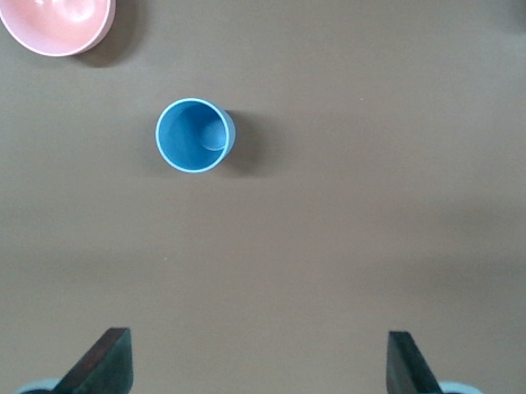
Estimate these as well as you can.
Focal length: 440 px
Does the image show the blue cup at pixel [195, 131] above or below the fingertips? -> above
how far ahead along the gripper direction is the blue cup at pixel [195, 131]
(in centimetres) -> 40.5cm
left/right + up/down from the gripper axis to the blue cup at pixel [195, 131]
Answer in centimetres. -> left: 10.9cm, then up: 8.0cm
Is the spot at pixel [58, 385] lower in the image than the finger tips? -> yes
